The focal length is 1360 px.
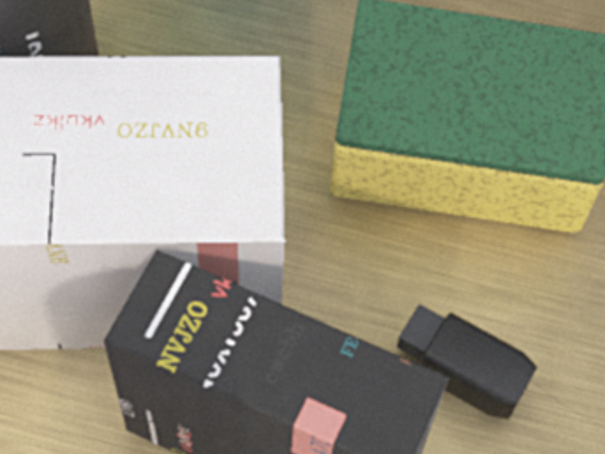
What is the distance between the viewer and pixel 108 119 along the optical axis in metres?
0.387

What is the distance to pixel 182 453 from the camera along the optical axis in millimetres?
418

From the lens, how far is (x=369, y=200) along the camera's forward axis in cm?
46.2

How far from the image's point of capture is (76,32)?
431mm

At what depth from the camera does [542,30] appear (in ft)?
1.480

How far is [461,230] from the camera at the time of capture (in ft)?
1.513

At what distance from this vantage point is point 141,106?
390mm

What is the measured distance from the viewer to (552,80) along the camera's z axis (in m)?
0.442
